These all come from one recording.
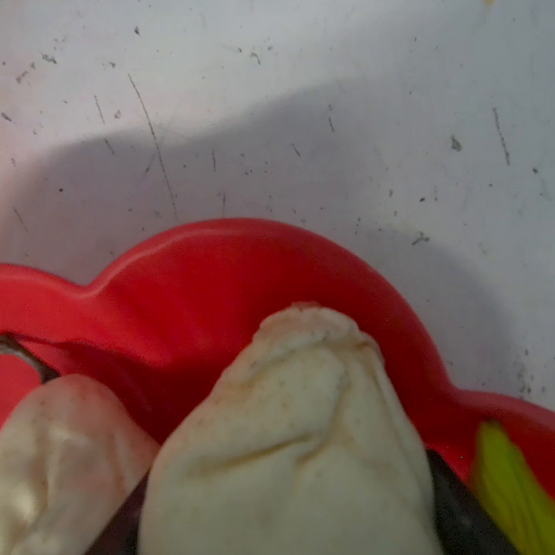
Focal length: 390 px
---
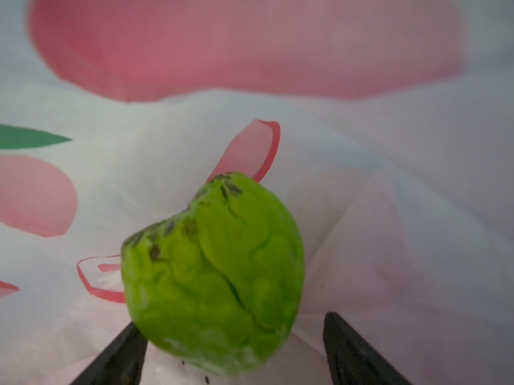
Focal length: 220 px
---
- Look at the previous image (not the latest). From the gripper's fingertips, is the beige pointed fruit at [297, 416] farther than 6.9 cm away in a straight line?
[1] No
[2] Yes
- [1] No
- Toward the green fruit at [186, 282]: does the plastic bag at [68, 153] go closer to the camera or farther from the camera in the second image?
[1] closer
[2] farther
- [1] closer
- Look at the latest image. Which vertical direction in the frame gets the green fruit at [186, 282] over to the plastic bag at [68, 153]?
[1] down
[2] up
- [2] up
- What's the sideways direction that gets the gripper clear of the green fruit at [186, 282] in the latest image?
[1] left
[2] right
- [2] right
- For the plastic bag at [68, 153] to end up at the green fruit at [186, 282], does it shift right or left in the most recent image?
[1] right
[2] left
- [1] right
